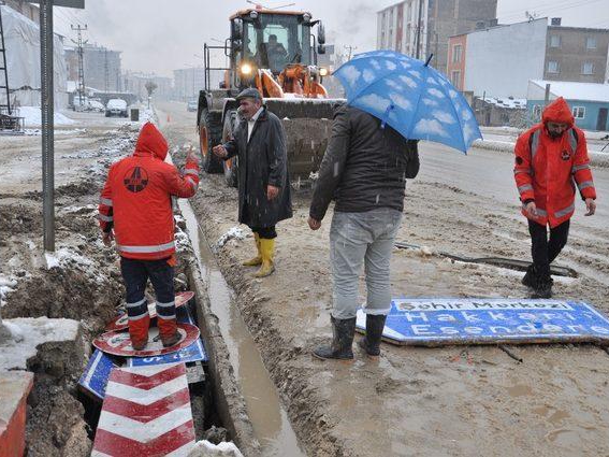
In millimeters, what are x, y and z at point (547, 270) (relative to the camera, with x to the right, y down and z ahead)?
(2272, 392, 5350)

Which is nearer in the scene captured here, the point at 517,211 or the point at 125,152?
the point at 517,211

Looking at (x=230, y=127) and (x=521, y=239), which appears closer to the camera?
(x=521, y=239)

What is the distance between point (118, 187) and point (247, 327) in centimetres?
192

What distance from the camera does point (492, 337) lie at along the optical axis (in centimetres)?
428

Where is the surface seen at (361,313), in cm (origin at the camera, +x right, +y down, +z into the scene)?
(47, 70, 473)

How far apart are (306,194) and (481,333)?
6.50 m

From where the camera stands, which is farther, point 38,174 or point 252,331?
point 38,174

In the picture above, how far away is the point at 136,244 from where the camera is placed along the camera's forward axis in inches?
167

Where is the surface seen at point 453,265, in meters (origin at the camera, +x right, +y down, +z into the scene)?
(1.68, 0.41, 6.43)

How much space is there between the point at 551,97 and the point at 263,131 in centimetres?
4242

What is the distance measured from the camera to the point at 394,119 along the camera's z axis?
3.43 m

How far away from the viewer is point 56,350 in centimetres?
337

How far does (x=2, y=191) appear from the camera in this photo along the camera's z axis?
9.21 m

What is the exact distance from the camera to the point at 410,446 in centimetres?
310

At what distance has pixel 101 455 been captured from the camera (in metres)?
3.38

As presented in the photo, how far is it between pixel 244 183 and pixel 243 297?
1.17 metres

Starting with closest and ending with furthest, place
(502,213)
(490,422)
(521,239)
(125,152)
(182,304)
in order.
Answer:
(490,422) < (182,304) < (521,239) < (502,213) < (125,152)

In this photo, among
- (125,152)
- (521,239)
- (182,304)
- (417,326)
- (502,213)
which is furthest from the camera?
(125,152)

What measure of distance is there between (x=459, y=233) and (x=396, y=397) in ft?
16.3

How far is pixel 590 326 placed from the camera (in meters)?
4.55

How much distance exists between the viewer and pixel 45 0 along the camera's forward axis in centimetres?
496

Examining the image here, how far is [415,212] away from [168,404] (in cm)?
639
